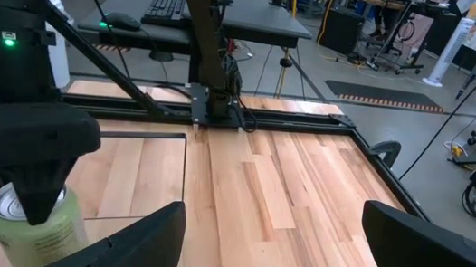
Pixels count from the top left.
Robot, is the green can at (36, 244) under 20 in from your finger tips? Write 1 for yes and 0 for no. 1
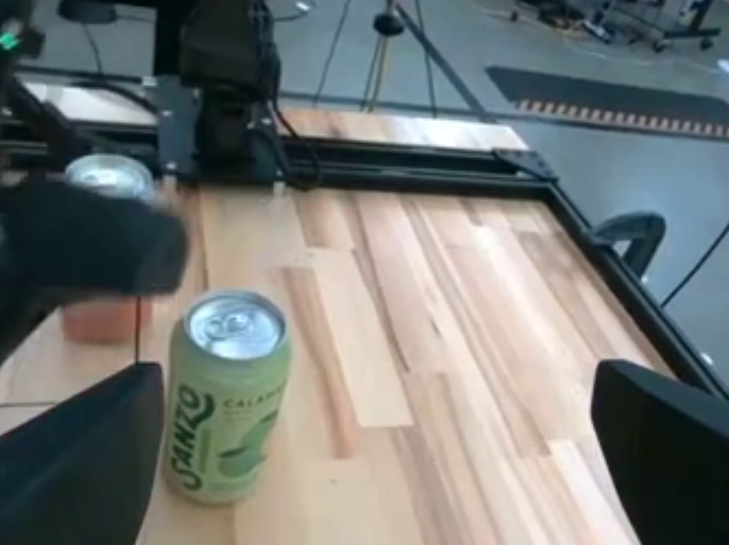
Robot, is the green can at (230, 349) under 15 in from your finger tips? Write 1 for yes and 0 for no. 1
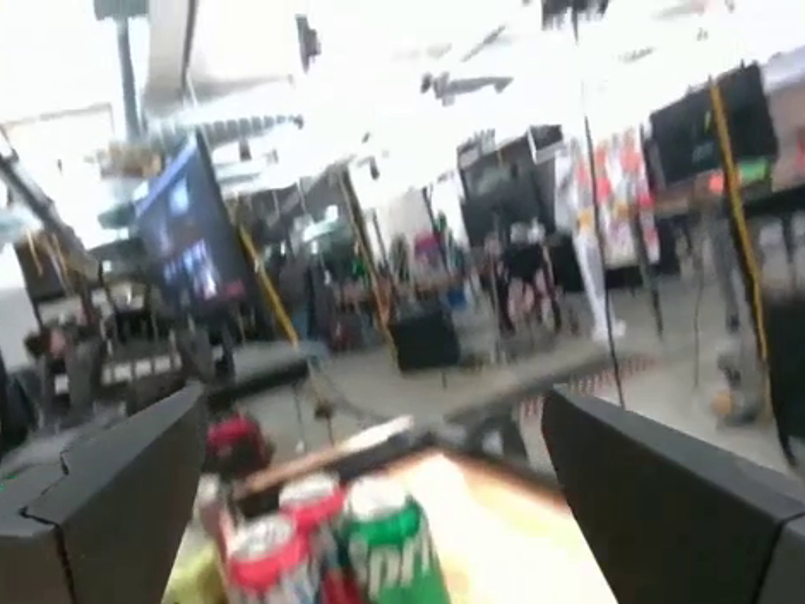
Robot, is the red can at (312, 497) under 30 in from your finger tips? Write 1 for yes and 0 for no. 1
